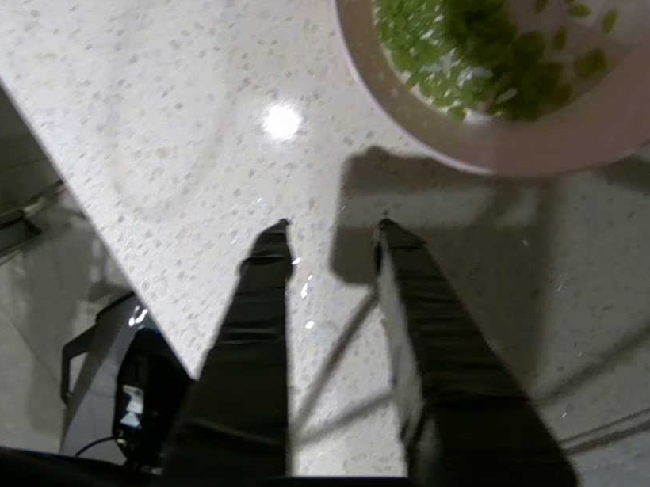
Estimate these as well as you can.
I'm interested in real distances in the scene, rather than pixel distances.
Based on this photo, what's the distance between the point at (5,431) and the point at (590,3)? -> 177.3 centimeters
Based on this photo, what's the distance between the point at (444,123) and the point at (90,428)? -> 113.0 centimeters
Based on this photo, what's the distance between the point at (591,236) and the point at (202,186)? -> 15.6 centimeters
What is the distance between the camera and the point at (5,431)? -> 145.8 centimeters
